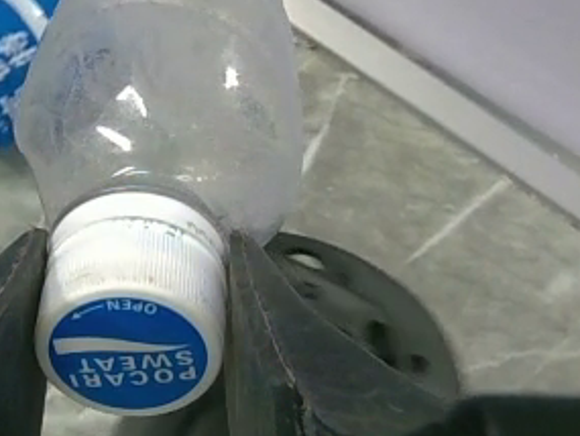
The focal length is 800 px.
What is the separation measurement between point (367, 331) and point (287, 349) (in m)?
0.093

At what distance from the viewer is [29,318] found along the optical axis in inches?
4.53

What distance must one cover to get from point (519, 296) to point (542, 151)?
0.252 ft

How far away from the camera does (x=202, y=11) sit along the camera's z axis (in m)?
0.158

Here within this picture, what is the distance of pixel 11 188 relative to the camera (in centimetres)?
34.3

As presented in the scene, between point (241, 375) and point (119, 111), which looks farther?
point (119, 111)

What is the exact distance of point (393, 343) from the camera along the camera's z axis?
0.601 feet

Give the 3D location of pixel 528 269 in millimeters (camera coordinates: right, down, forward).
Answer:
(111, 23, 402)

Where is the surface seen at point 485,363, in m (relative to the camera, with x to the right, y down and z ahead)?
(0.087, 0.065, 0.386)

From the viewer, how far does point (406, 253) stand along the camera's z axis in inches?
15.23

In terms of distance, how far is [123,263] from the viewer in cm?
12.0

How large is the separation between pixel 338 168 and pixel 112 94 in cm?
24.5

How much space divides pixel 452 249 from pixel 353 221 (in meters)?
0.050

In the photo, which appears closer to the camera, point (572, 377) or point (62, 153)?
point (62, 153)

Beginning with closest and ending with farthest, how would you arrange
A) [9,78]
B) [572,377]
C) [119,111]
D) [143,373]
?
[143,373] < [119,111] < [9,78] < [572,377]

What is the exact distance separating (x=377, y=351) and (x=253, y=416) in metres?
0.093

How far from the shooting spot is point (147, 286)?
0.118 m

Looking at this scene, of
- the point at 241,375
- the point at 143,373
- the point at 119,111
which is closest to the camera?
the point at 241,375

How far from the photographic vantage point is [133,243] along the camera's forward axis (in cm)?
12.2

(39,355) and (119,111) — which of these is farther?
(119,111)

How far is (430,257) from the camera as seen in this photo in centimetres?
39.0

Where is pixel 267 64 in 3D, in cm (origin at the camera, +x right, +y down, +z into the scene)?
(-0.5, -3.2, 16.5)

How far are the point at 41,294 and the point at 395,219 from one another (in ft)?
0.921
